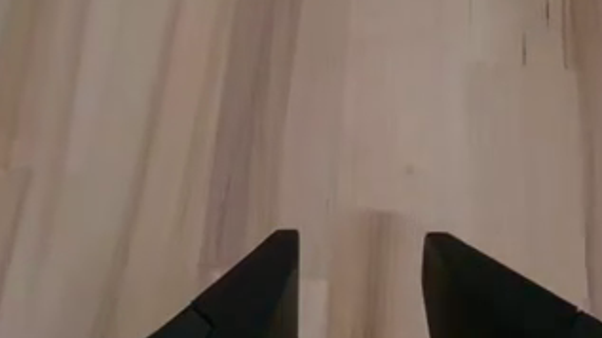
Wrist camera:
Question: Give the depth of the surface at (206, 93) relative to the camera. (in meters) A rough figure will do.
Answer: ~0.24 meters

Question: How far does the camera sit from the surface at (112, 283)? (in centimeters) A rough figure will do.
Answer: ~22 centimeters

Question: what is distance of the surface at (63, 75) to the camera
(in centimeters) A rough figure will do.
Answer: ~24 centimeters

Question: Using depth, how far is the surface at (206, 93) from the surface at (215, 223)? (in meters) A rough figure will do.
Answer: ~0.05 meters

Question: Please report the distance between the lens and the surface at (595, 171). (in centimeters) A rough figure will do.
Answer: ~23 centimeters

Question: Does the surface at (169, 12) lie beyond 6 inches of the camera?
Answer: yes

